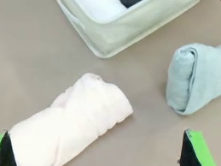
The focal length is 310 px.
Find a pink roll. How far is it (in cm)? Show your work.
Pixel: (71, 126)
Edge pixels: (51, 106), (83, 150)
Apparent span = √((83 − 51)² + (150 − 106)²) = 54 px
True span ≈ 9.4 cm
Depth = focal length × true span ÷ apparent span = 310 × 9.4 ÷ 54 = 54.0 cm
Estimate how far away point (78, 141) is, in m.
0.51
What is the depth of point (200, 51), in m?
0.42
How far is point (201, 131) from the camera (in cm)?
56.4
